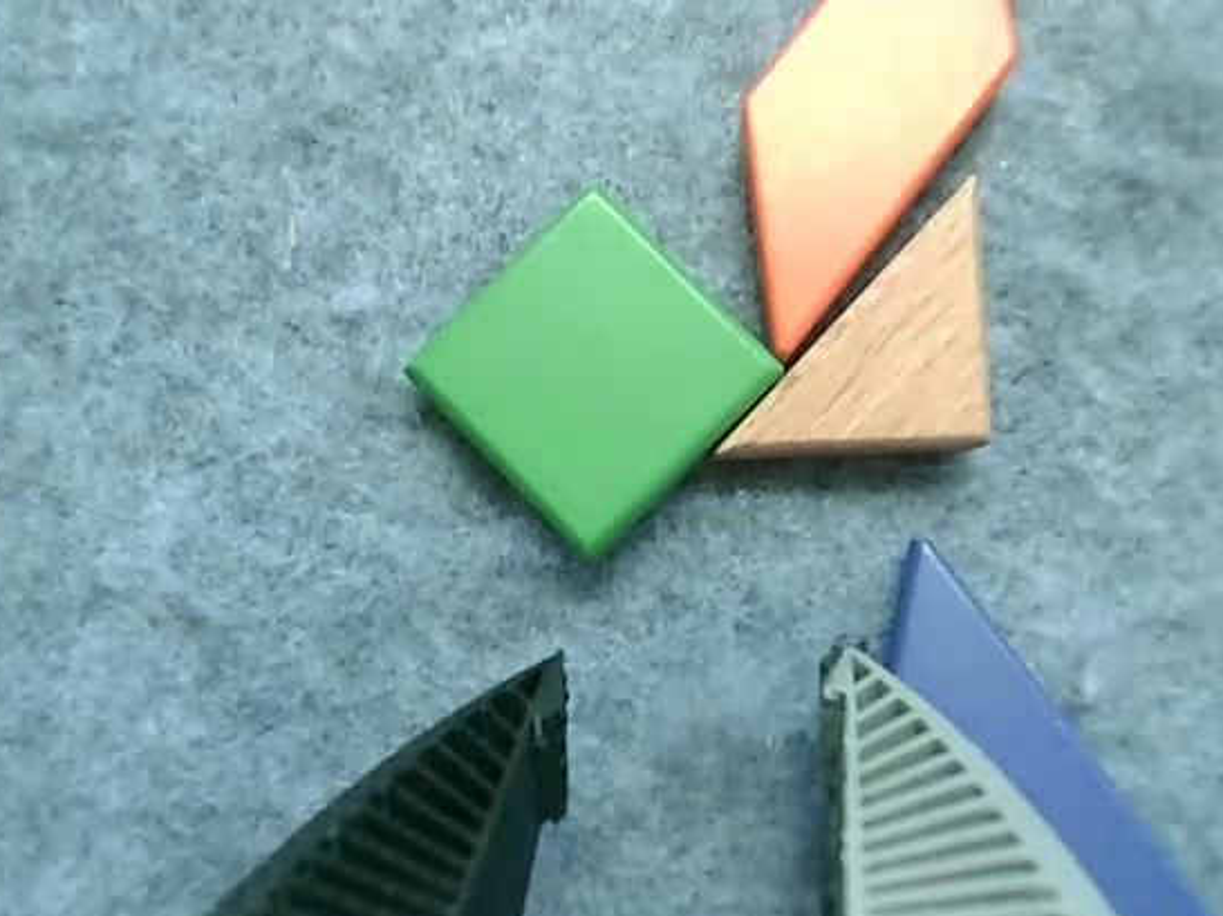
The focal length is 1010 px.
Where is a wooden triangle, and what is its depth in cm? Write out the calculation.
Location: (897, 361)
Endpoints: (842, 314), (981, 442)
Size in pixels = sqrt((981 - 842)**2 + (442 - 314)**2) = 189 px
True size ~ 2.4 cm
Depth = focal length * true size / size in pixels = 1010 * 2.4 / 189 = 12.8 cm
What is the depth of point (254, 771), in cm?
13.4
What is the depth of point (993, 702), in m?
0.12
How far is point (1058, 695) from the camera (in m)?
0.13
